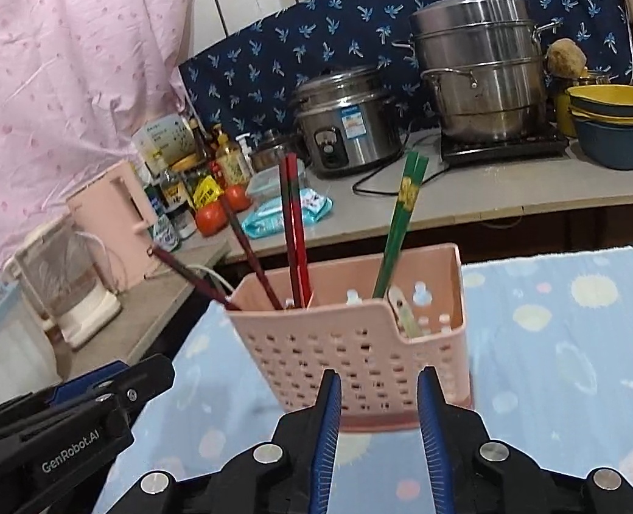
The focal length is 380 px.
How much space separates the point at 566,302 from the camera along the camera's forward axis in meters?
0.357

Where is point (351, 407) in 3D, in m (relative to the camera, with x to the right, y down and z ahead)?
(0.028, 0.131, 0.310)

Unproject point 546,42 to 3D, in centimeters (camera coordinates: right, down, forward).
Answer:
(59.0, -61.1, 76.5)

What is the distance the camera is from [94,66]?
2.889ft

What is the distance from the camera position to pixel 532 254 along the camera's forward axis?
0.678m

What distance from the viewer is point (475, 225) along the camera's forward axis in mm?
656

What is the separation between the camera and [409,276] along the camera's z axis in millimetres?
300

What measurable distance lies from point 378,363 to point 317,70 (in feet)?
3.427

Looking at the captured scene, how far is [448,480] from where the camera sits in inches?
2.56

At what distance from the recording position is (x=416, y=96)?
3.434 feet

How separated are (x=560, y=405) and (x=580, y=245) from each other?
544 mm

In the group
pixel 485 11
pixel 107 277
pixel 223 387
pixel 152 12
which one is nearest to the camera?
pixel 223 387

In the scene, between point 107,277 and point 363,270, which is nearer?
point 363,270

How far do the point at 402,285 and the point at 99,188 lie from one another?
0.656 meters

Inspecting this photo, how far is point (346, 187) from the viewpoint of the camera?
34.28 inches

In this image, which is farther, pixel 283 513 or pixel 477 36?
pixel 477 36

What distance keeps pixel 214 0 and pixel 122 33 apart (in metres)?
0.392

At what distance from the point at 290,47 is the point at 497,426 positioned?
1155mm

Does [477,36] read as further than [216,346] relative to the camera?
Yes

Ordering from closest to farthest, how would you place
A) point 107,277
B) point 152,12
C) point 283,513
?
point 283,513
point 107,277
point 152,12

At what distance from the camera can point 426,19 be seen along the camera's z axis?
647mm

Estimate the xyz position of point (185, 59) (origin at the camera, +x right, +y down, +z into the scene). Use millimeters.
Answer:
(-514, -740, 1221)

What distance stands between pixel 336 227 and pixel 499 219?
0.305 m
